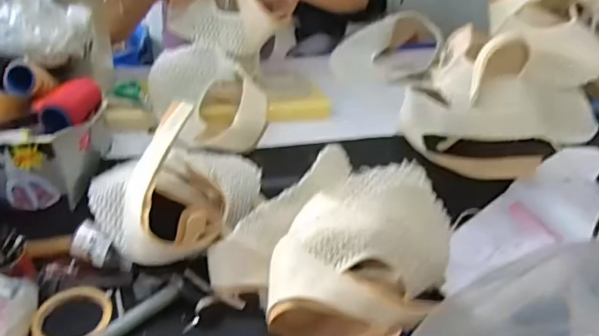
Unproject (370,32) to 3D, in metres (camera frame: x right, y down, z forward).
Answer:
(0.141, -0.279, 1.060)

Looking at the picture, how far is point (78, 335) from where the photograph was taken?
0.54m

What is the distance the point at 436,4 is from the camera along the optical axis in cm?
241.0

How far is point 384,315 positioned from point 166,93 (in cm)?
50.3

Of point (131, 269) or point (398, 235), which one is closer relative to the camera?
point (398, 235)

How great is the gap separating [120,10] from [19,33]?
1.124 ft

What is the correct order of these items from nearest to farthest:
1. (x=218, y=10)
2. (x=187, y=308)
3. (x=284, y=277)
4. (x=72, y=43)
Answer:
(x=284, y=277) → (x=187, y=308) → (x=72, y=43) → (x=218, y=10)

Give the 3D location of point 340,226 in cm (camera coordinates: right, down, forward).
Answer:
(4.1, 6.2, 52.1)

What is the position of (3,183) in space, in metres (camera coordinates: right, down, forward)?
(-0.380, 0.020, 0.581)

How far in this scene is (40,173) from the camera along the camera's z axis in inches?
23.10

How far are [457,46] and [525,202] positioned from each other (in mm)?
250

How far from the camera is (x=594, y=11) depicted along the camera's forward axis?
90.6 cm

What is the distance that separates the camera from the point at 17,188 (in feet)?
1.93

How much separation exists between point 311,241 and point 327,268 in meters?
0.03

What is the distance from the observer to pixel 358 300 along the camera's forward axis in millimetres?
507

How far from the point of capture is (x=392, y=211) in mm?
540

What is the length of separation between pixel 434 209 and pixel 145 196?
0.34 m

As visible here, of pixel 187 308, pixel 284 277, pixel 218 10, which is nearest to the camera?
pixel 284 277

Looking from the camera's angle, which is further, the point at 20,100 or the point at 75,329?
the point at 20,100

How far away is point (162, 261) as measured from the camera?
1.926 ft

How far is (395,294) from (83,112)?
0.47 metres

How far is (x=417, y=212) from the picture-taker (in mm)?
572
